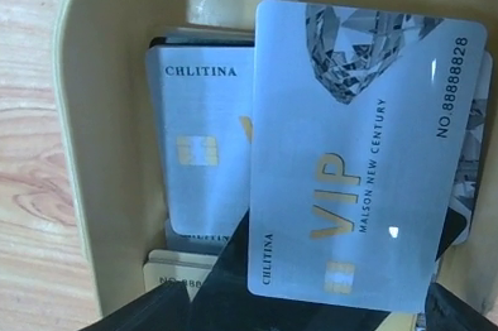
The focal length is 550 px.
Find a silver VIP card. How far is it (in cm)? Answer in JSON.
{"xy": [365, 76], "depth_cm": 13.2}
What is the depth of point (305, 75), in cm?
13.2
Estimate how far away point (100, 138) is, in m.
0.127
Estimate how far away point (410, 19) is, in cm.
12.5
